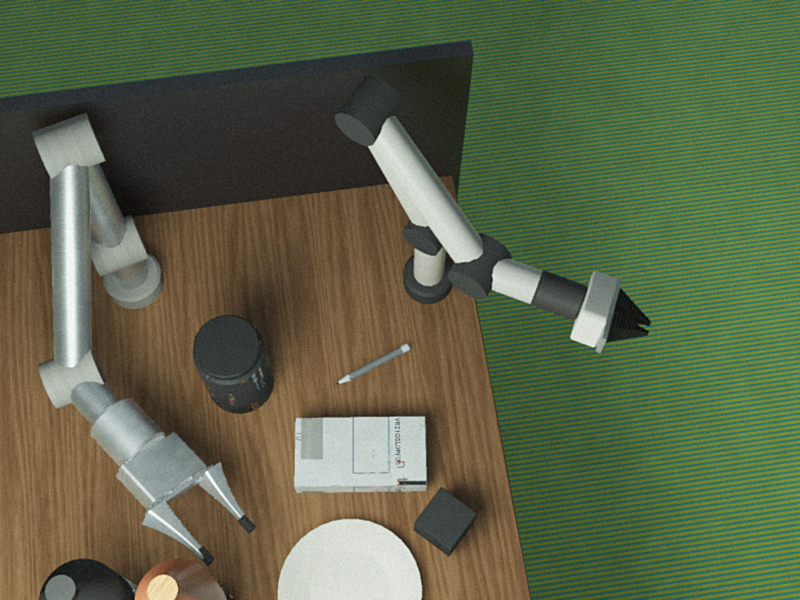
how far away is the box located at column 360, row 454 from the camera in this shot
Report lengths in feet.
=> 4.9 feet
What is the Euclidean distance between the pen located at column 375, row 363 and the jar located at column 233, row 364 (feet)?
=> 0.7 feet
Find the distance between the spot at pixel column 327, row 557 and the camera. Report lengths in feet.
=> 4.9 feet
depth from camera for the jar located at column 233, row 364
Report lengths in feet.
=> 4.7 feet
